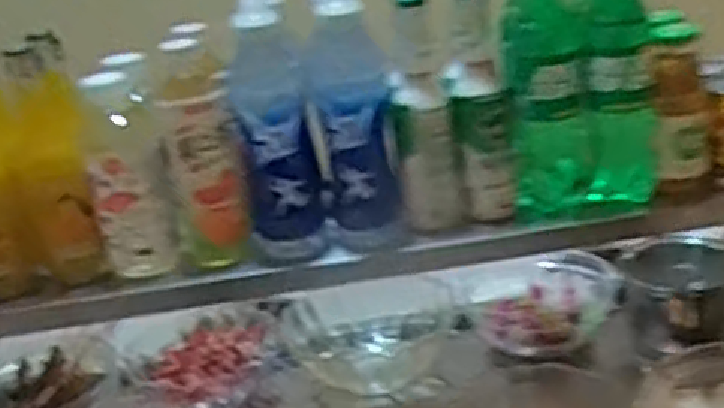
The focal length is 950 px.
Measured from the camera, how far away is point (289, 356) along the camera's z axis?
129.1cm

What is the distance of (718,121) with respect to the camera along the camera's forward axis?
0.907 metres

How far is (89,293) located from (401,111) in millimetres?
392

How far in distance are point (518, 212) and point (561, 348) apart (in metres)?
0.314

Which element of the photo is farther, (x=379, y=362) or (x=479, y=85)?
(x=379, y=362)

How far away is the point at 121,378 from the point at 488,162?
650mm

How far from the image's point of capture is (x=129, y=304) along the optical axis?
1.003m

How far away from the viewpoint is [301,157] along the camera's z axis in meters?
0.910

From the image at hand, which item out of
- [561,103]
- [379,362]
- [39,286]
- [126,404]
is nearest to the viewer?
[561,103]

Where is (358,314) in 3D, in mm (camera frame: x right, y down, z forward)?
(-5, 158, 1350)

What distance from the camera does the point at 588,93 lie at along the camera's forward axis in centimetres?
88.8

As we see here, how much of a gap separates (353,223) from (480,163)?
0.460 ft

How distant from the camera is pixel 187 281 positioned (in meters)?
0.961

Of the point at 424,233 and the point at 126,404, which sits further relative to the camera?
the point at 126,404

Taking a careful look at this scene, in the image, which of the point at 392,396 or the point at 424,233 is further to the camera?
the point at 392,396

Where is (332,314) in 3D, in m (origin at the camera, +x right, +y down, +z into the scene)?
(-0.041, 0.155, 1.327)

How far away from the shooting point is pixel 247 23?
0.887 m

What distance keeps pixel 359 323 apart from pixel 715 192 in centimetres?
52.9

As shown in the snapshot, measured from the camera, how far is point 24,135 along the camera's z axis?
3.224 ft

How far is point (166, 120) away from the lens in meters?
0.905

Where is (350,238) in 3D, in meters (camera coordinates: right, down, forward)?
(-0.011, 0.034, 0.941)

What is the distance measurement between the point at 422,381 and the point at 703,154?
0.459 metres

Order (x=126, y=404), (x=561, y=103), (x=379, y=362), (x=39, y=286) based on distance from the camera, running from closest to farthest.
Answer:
(x=561, y=103), (x=39, y=286), (x=379, y=362), (x=126, y=404)
